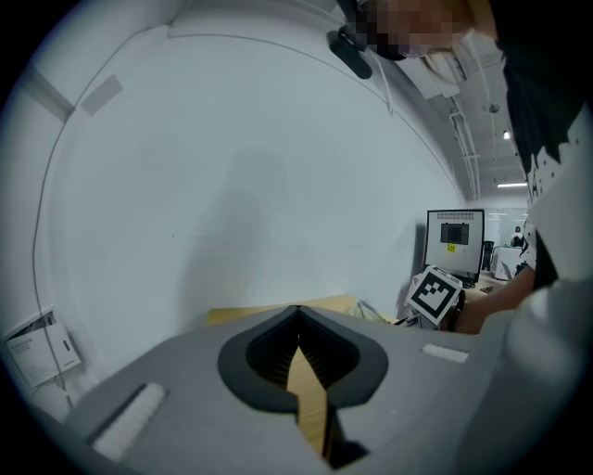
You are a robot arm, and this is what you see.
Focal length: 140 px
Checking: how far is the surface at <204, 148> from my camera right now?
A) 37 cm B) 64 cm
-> A
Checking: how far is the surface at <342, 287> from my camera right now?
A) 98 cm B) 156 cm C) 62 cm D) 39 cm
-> C
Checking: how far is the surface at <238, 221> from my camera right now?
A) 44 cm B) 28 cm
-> A
